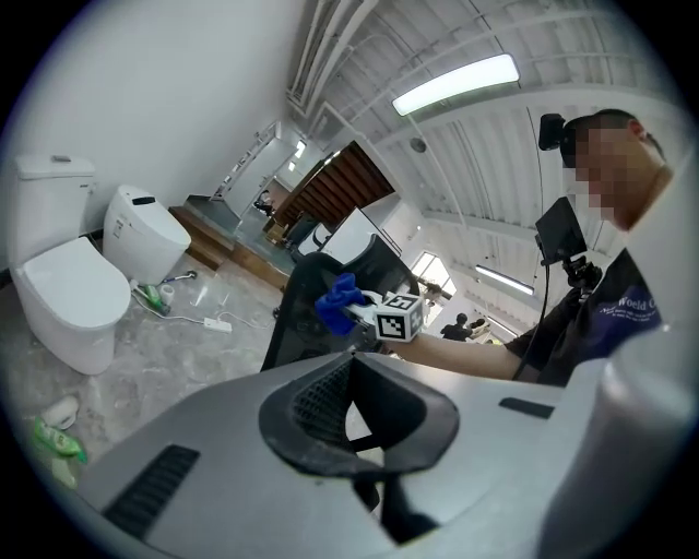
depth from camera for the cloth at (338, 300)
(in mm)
375 millimeters.
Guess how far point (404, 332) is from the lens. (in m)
Roughly 0.289 meters from the viewpoint.
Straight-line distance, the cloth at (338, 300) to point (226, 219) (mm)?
Just about 3084 millimeters.
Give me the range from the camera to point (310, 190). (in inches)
Its depth is about 143.4 inches.
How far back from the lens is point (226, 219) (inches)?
93.6 inches.
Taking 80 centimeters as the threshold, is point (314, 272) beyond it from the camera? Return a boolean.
false
